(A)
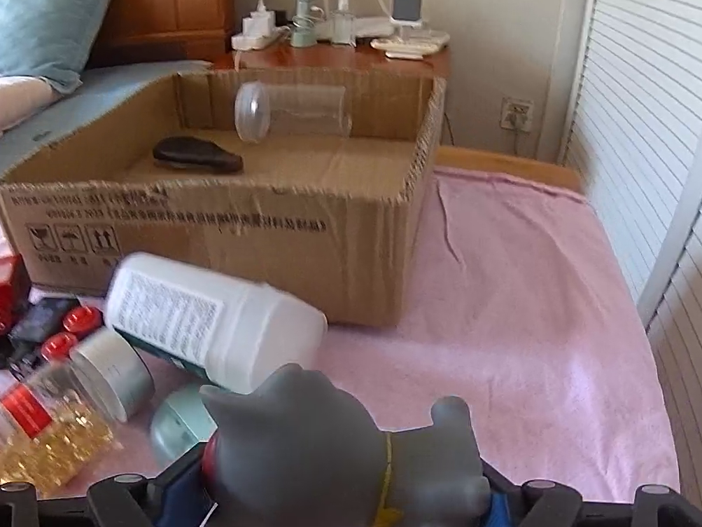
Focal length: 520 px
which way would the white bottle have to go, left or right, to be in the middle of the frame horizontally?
right
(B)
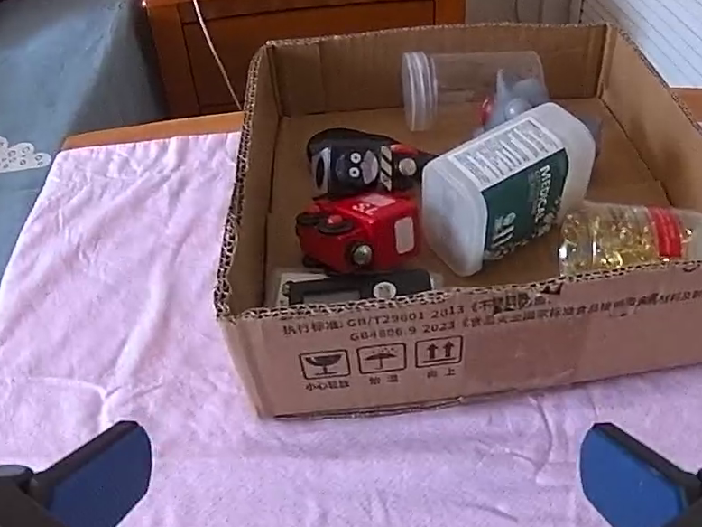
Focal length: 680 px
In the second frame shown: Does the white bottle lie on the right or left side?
right
